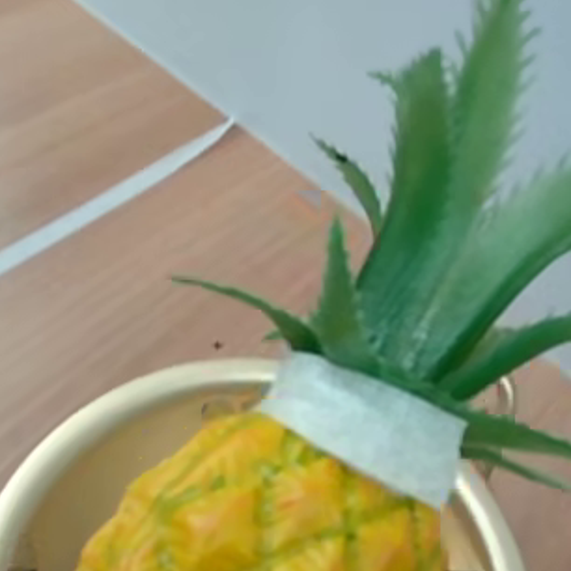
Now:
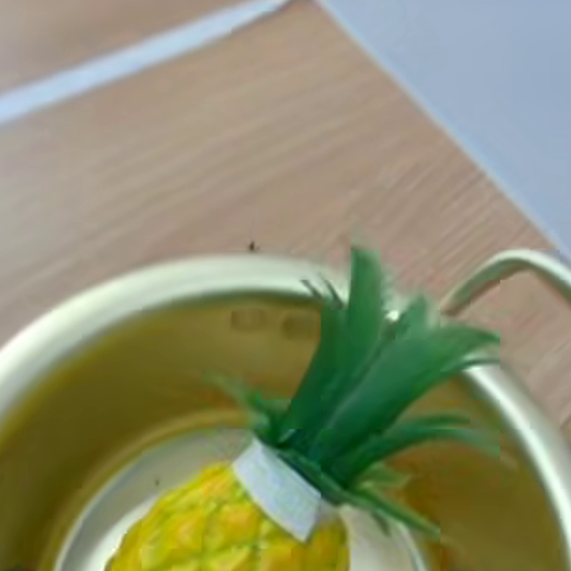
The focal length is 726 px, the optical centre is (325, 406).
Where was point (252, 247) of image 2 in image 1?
[217, 345]
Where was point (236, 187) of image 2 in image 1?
[199, 297]
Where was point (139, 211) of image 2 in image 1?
[121, 329]
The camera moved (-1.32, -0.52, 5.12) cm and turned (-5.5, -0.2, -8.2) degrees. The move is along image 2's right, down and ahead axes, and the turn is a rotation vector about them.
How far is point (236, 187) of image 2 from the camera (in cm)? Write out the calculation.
Same point in image 1: (199, 297)
Lens distortion: small
Corrected for the turn = (199, 297) rotated by (5.5, 0.2, 8.2) degrees = (221, 208)
Shift in y = 208 - 187 = 21 px
Pixels from centre = 208 - 406 = -198 px
Depth = (focal length * move down - pixels from centre * move ahead) / shift = (726 * (-0.52) - (-198) * 5.12) / 21 = (-377.52 - (-1013.76)) / 21 = 636.24 / 21 = 30.3 cm
